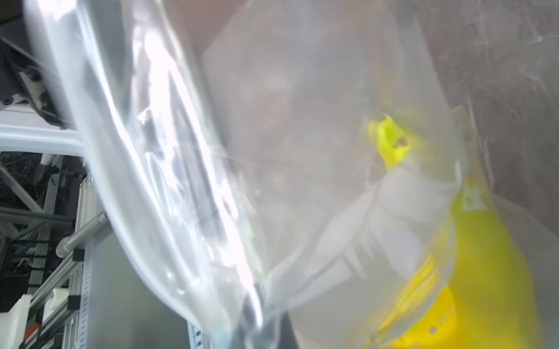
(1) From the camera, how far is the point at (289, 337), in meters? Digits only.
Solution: 0.075
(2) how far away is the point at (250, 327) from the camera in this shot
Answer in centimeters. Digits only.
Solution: 7.8
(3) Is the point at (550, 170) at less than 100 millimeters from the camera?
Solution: No
